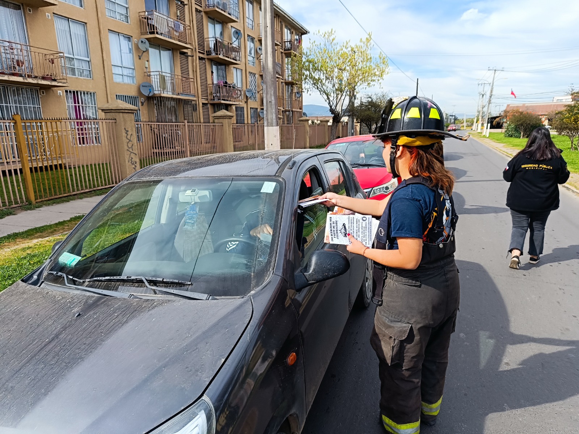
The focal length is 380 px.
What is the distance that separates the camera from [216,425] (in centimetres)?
129

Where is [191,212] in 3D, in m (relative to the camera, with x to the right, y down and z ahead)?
(-0.61, -0.03, 2.41)

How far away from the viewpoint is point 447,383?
290 cm

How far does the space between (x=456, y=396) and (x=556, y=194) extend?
11.2ft

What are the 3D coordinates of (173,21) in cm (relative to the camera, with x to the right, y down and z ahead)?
(-680, -1150, 2261)

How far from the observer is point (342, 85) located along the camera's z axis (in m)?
26.8

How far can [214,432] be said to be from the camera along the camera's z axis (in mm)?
1280

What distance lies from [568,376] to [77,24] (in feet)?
68.5

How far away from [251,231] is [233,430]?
1.08m

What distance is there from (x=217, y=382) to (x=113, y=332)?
56 cm

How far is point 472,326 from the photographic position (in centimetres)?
366

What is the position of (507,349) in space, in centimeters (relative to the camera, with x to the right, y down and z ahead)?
(186, 114, 329)

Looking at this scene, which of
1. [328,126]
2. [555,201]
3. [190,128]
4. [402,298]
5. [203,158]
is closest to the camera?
[402,298]

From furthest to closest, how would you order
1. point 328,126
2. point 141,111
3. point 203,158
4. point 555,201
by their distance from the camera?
point 328,126, point 141,111, point 555,201, point 203,158

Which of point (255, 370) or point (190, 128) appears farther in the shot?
point (190, 128)

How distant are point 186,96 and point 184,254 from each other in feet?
77.8

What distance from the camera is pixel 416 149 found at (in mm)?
2029

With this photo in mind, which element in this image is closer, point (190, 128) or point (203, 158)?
point (203, 158)

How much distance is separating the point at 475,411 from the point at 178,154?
43.0 ft

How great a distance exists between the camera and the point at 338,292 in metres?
2.73

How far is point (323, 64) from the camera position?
26531mm

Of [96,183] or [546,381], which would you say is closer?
[546,381]

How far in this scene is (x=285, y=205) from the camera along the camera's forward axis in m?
2.25
